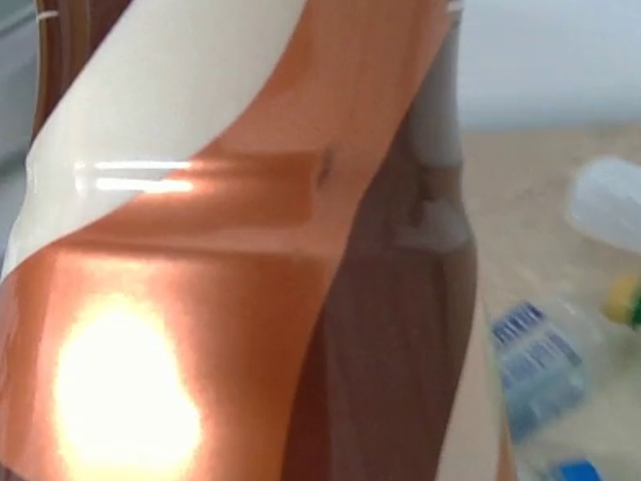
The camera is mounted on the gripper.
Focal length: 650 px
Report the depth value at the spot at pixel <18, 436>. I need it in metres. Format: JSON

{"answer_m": 0.054}

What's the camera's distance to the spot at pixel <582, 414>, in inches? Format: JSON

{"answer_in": 15.9}

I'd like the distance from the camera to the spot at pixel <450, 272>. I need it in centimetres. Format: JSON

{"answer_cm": 6.2}

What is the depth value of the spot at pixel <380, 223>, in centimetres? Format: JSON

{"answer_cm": 5.9}

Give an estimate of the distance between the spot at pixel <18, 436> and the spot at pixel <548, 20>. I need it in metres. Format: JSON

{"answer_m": 0.592}

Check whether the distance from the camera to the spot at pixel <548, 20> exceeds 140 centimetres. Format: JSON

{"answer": false}

